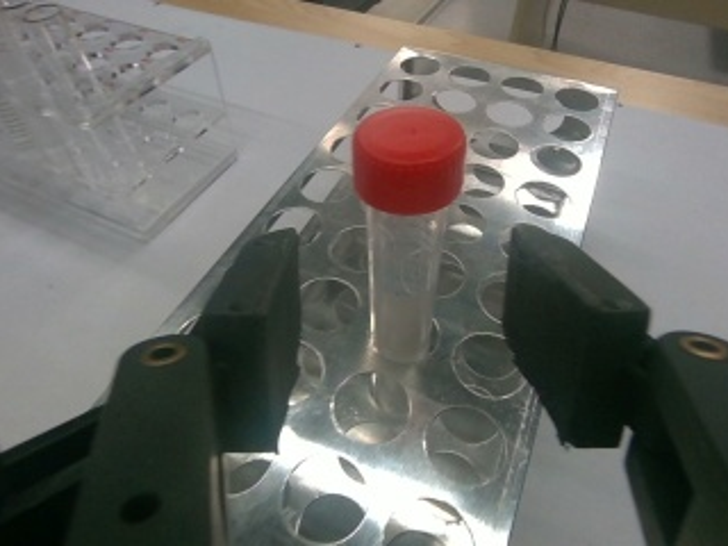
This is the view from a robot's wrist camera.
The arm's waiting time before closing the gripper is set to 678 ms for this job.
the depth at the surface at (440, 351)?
13.1 cm

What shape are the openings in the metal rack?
Round

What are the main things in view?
Capped tube, metal rack, clear plastic rack, gripper jaws

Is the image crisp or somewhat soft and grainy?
Somewhat soft and grainy

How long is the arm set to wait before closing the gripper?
The arm is set to wait 678 ms before closing the gripper.

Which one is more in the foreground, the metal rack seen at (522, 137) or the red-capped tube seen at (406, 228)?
The red-capped tube

